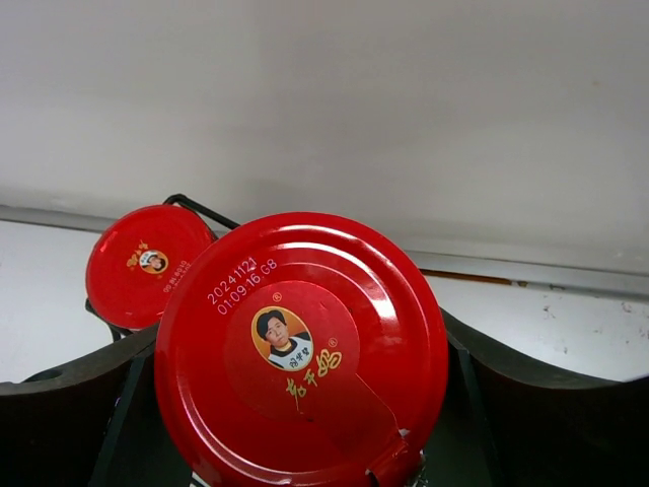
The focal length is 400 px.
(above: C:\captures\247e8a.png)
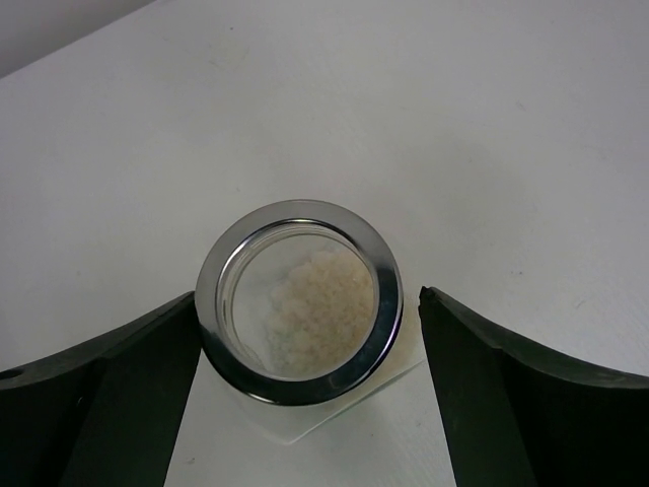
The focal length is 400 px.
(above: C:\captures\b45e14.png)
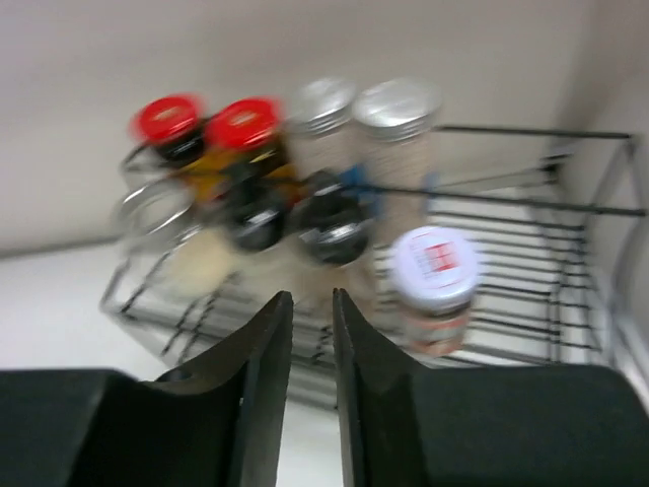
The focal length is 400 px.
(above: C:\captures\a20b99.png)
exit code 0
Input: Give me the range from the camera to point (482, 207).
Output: about 59.3 centimeters
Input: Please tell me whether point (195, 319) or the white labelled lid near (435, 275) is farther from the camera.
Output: point (195, 319)
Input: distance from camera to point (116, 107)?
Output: about 51.6 centimeters
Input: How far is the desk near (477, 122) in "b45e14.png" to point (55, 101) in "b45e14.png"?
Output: about 31.3 centimeters
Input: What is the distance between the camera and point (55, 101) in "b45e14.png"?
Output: about 30.6 centimeters
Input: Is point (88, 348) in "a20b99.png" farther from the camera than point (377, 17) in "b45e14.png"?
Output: yes
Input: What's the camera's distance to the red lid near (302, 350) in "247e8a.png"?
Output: about 8.7 centimeters
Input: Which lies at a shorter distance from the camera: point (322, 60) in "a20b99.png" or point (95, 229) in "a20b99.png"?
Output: point (322, 60) in "a20b99.png"
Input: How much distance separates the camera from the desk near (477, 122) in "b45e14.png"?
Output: about 26.2 centimeters
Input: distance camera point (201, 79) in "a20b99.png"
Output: about 49.1 centimeters
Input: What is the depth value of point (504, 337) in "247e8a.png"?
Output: about 43.4 centimeters
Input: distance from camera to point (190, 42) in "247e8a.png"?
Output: about 26.0 centimeters
